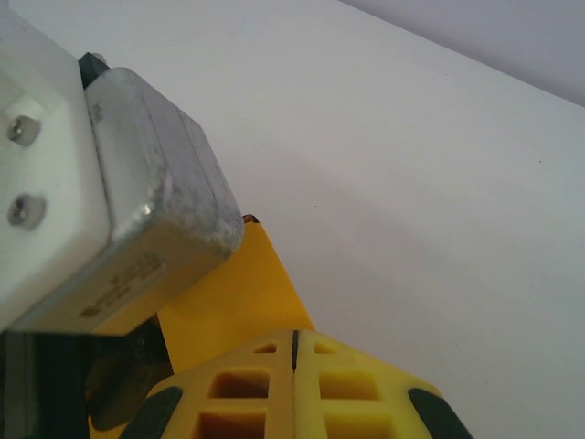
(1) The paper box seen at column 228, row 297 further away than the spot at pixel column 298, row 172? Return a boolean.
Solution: False
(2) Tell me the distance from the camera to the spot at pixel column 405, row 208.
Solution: Maybe 26.3 cm.
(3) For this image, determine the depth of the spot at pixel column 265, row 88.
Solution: About 34.5 cm.
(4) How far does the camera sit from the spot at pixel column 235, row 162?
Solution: 28.4 cm from the camera.
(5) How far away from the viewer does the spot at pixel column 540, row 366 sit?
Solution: Around 19.9 cm.
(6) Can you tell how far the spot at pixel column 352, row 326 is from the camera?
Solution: Maybe 20.9 cm.
